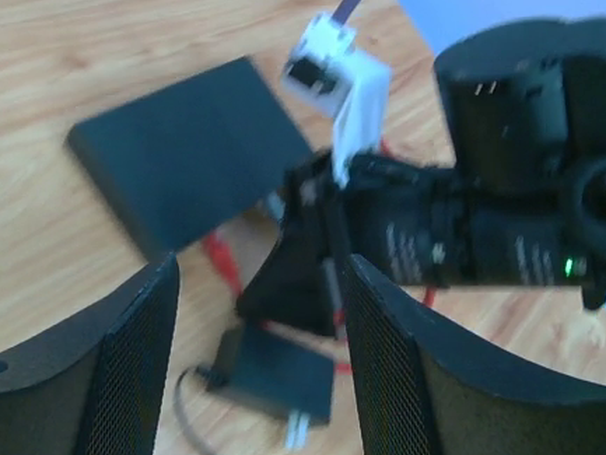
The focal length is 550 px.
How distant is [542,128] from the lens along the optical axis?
21.0 cm

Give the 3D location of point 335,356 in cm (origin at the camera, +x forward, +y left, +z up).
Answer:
(39.7, -2.2, -9.1)

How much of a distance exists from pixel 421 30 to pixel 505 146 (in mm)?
501

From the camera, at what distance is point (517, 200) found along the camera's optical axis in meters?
0.248

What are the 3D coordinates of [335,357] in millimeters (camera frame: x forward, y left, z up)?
(396, -22, -92)

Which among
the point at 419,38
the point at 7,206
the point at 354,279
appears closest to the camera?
the point at 354,279

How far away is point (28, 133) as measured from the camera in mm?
322

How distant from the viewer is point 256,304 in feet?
1.102

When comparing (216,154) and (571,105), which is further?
(216,154)

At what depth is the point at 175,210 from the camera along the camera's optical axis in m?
0.335

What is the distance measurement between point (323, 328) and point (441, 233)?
9.0 centimetres

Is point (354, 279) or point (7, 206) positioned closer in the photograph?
point (354, 279)

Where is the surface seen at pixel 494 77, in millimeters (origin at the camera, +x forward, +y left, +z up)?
(202, -70, 55)

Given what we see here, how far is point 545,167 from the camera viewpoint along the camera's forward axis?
0.220 meters

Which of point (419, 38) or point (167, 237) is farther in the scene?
point (419, 38)

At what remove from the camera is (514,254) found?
24.8 cm

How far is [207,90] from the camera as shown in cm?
38.2

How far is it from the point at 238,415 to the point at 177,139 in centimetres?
17.9

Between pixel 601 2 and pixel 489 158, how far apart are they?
43.8cm

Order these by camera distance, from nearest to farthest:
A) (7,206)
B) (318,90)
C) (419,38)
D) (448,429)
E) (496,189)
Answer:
(448,429)
(496,189)
(318,90)
(7,206)
(419,38)

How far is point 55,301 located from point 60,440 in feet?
0.850

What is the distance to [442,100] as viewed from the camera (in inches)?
8.79

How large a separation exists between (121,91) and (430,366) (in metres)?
0.343
